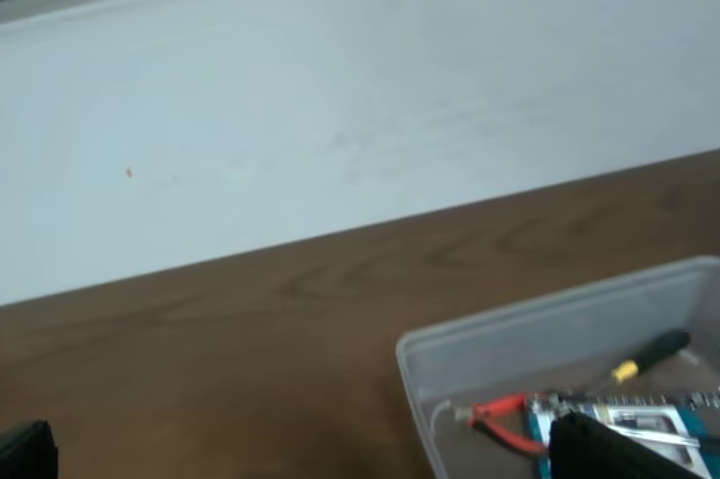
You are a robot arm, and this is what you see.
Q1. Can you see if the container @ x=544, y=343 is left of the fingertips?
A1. no

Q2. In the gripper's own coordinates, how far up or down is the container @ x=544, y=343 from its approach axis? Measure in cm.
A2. down 20.3 centimeters

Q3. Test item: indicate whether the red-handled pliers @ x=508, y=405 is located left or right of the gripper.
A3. right

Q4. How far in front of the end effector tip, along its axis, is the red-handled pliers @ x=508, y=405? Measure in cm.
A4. 28.5 centimeters

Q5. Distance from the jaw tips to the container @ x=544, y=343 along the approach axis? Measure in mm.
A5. 323 millimeters

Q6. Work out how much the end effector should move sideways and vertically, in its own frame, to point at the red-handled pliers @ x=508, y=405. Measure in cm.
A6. right 18.2 centimeters / down 24.9 centimeters

